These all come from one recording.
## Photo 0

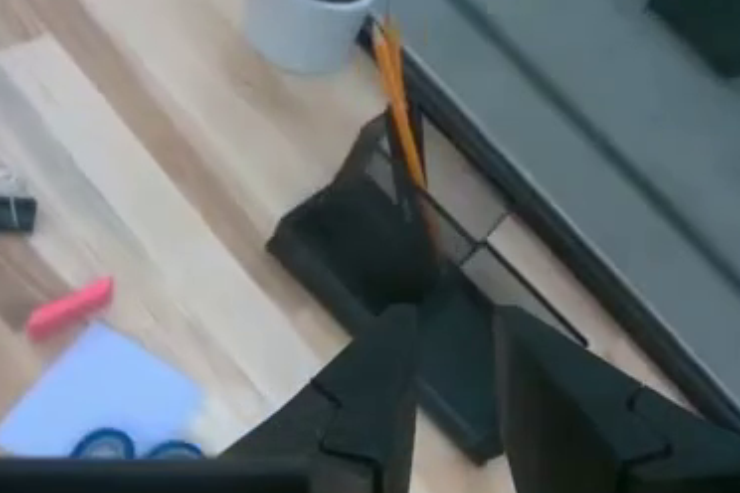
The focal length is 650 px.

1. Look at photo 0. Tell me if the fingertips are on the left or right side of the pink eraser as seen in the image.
right
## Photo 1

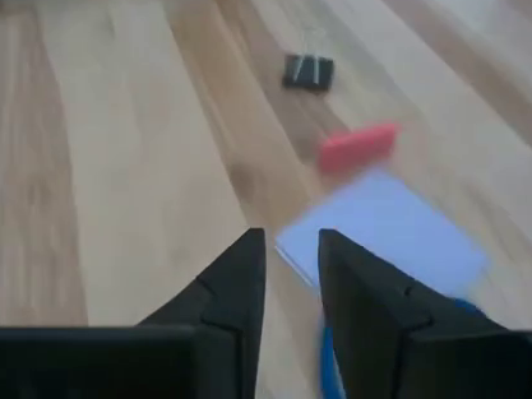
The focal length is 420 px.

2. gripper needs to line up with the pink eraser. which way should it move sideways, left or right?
right
